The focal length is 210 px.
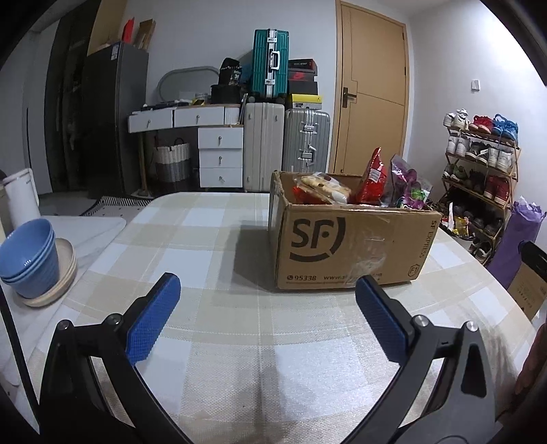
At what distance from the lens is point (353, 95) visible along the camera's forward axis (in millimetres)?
2129

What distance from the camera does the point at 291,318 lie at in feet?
0.76

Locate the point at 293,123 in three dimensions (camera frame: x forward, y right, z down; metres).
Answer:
(1.767, 0.240, -0.812)

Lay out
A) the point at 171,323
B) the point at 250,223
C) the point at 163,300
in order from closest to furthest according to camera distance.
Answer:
1. the point at 163,300
2. the point at 171,323
3. the point at 250,223

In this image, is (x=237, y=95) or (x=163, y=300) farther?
(x=237, y=95)

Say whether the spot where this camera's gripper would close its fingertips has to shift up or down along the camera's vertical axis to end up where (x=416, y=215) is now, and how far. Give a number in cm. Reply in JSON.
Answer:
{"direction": "up", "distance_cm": 3.1}

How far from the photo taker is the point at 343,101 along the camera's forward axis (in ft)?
7.11

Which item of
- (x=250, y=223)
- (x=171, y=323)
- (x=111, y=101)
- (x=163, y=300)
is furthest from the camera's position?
(x=111, y=101)

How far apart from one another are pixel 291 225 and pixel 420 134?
2974 millimetres

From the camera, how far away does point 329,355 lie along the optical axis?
179mm

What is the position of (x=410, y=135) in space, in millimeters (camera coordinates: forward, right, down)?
(2353, 2054, -1107)

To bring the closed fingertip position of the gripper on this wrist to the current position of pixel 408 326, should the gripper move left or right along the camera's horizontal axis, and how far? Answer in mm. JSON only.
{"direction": "right", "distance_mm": 55}

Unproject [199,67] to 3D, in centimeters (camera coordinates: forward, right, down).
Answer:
(173.8, -70.9, -152.6)

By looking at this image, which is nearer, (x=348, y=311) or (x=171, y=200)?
(x=348, y=311)

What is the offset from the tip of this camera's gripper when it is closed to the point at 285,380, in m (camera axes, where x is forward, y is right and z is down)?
(0.023, 0.018, 0.128)

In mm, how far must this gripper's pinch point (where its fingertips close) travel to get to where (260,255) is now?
220

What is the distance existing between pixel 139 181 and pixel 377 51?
338.9 cm

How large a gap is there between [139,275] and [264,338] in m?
0.21

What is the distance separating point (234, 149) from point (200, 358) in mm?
1846

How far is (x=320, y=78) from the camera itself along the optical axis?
2.04 m

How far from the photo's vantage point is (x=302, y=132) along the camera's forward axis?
5.886 feet

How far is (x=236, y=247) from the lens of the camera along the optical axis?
367 mm

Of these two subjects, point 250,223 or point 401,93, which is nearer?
point 250,223

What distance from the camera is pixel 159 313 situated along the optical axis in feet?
0.26

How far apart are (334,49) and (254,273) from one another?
8.852ft

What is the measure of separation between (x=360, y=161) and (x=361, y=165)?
4.9cm

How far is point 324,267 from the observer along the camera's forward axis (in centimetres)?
24.9
